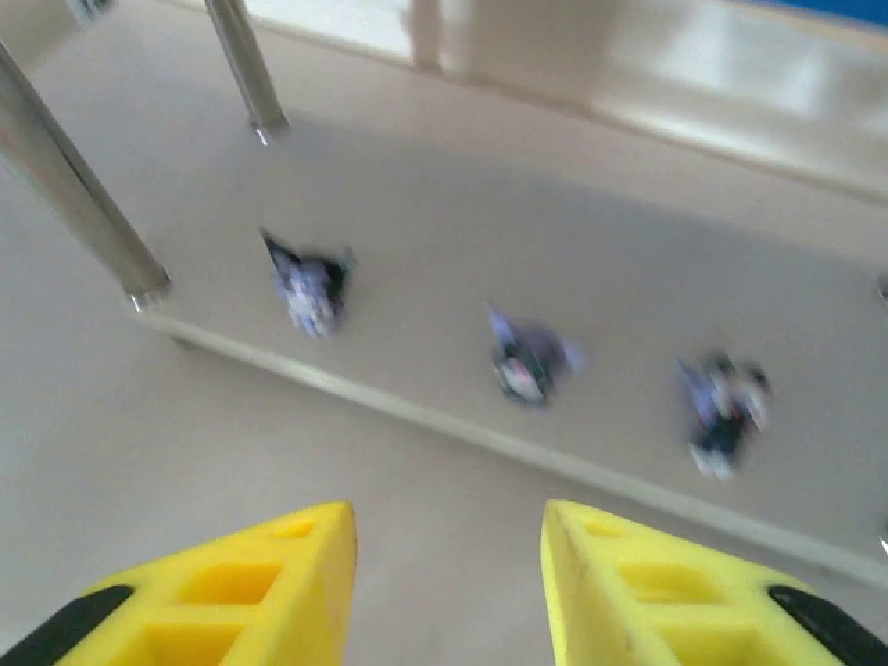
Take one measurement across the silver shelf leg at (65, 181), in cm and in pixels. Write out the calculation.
Real size: about 2.5 cm
Endpoints: (44, 196), (88, 165)
Apparent size = sqrt((88 - 44)^2 + (196 - 165)^2) = 54 px
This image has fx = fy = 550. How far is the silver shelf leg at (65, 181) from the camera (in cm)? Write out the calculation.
Depth = focal length * real size / apparent size = 550 * 2.5 / 54 = 25.5 cm
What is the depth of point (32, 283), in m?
0.429
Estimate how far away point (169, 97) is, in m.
0.534
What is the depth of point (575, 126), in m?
0.514
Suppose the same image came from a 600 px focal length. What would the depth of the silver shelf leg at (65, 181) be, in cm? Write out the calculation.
Depth = focal length * real size / apparent size = 600 * 2.5 / 54 = 27.8 cm
